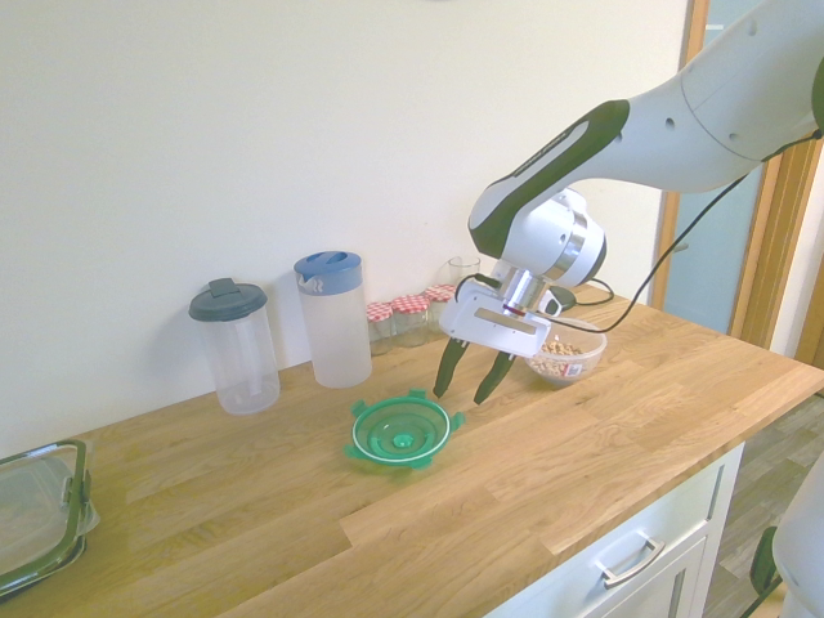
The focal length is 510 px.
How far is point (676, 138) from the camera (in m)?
0.442
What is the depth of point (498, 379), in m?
0.820
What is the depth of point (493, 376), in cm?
81.8
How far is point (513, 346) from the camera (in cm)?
79.5
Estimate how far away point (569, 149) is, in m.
0.511
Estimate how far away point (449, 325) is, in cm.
71.8
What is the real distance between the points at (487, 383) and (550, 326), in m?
0.136
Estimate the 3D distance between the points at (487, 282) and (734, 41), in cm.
40.4
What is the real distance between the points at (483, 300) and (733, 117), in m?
0.383
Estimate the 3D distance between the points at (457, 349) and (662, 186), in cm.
36.3
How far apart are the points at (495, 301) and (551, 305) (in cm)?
10.2
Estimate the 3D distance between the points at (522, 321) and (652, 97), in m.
0.388
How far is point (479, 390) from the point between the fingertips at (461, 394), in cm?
4.1
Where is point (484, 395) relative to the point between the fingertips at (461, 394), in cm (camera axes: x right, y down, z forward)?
3.9, 0.5, 1.5
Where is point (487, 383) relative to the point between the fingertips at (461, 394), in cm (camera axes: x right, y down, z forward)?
4.3, -1.6, 1.7
